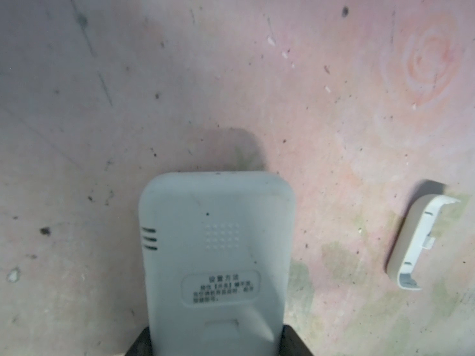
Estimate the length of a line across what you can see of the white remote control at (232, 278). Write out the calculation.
Real size ≈ 5.0 cm
Edges: (144, 278), (288, 278)
Apparent size = 288 − 144 = 144 px
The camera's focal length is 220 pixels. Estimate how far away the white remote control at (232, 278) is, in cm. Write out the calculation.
Depth = focal length × real size / apparent size = 220 × 5.0 / 144 = 7.6 cm
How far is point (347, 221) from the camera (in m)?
0.11
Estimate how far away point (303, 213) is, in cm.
10.2
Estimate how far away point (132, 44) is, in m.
0.07
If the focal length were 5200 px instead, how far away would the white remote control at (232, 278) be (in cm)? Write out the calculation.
Depth = focal length × real size / apparent size = 5200 × 5.0 / 144 = 180.6 cm
